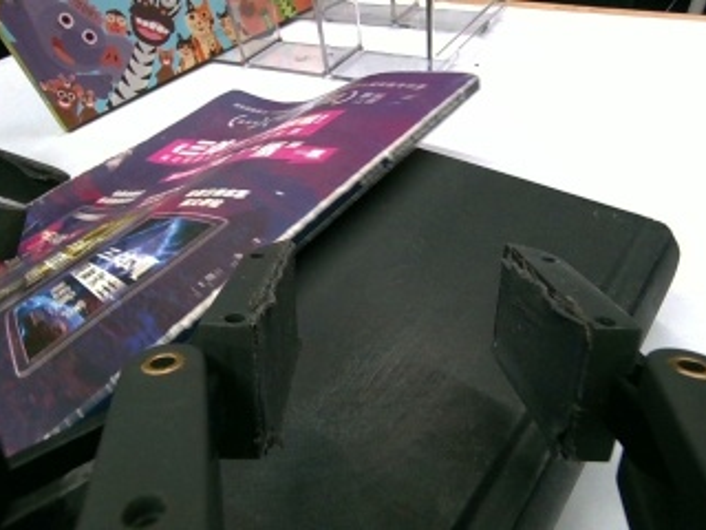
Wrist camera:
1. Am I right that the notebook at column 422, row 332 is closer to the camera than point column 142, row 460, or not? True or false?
False.
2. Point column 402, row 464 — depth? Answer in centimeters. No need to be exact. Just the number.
11
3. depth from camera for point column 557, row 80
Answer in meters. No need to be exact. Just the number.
0.30
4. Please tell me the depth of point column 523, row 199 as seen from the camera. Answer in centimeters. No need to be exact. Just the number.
16
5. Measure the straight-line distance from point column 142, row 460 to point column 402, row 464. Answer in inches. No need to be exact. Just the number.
3
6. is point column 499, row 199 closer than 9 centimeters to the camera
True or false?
False.
